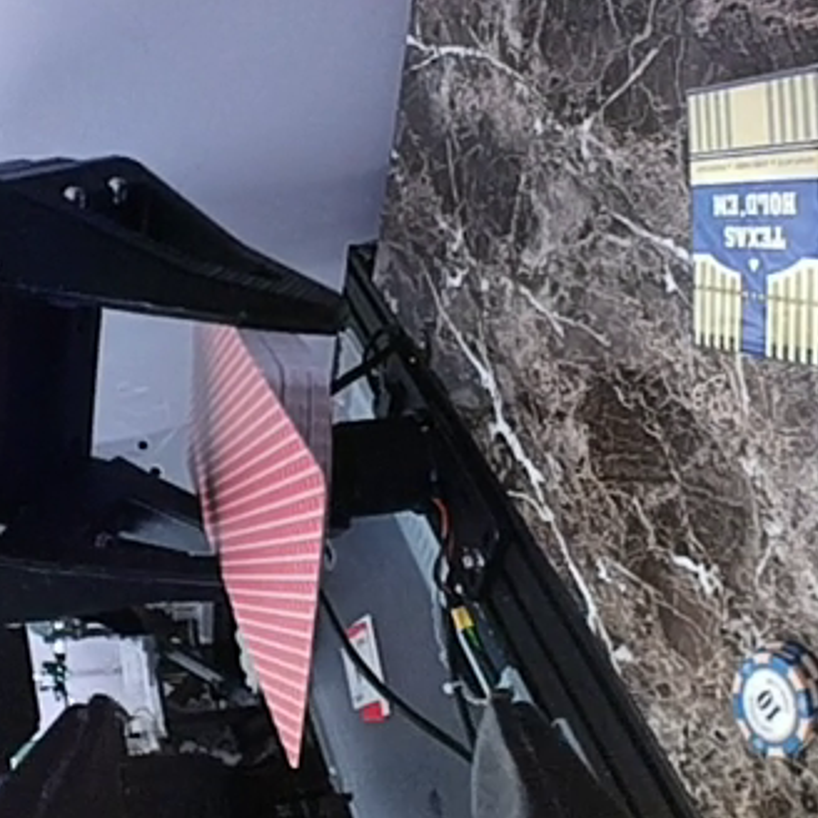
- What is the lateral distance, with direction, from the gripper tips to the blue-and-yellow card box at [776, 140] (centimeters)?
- Should be 14.8 centimeters to the right.
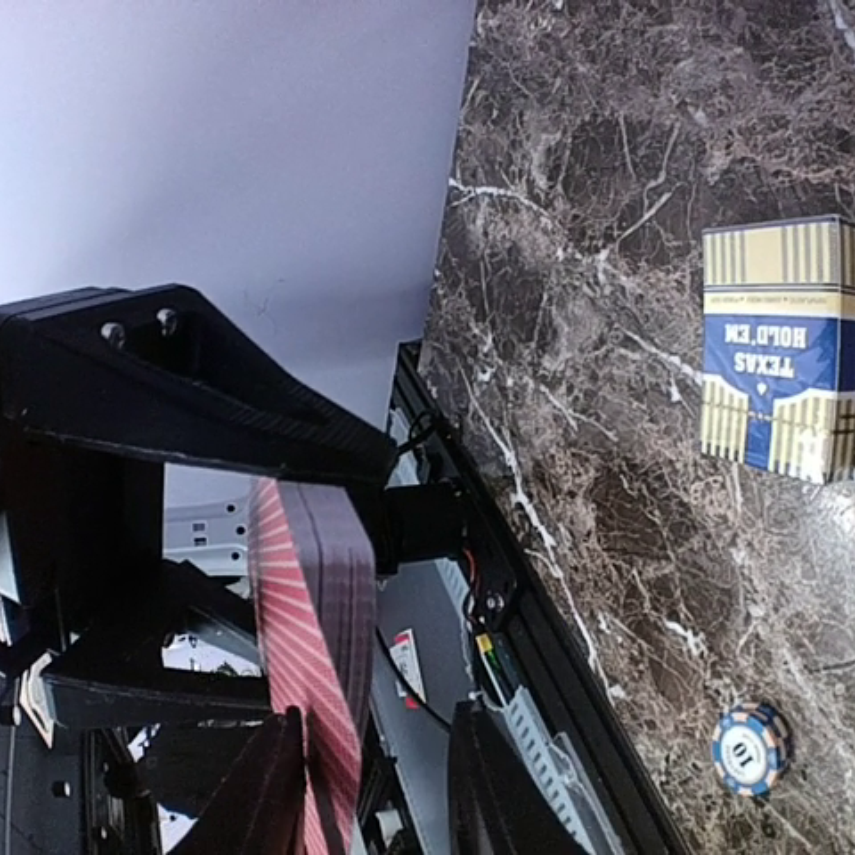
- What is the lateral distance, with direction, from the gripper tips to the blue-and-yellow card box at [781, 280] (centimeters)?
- Should be 14.1 centimeters to the right.
